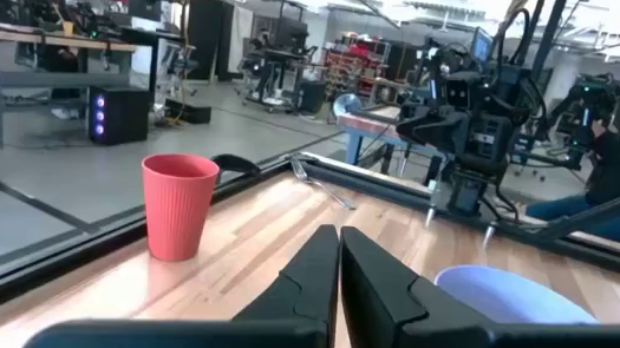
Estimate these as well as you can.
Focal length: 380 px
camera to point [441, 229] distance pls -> 0.695 m
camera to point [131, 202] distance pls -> 2.537 m
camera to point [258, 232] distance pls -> 0.551 m
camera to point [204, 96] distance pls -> 5.671 m
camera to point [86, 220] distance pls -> 2.210 m
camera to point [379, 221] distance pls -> 0.679 m
